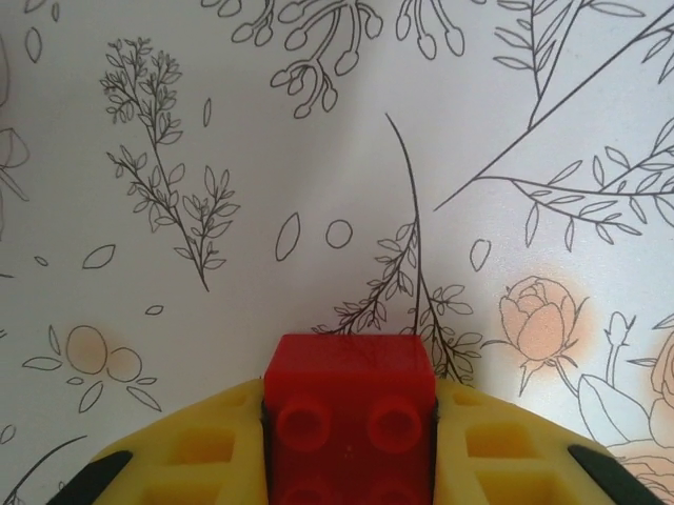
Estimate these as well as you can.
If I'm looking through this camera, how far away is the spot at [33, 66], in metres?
0.088
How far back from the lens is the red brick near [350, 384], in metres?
0.076
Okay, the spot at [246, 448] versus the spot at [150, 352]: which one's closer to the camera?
spot at [246, 448]
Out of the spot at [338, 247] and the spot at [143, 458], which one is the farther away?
spot at [338, 247]
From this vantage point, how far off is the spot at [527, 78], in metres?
0.080
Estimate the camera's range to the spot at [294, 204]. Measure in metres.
0.089
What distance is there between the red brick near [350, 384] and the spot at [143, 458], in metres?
0.036
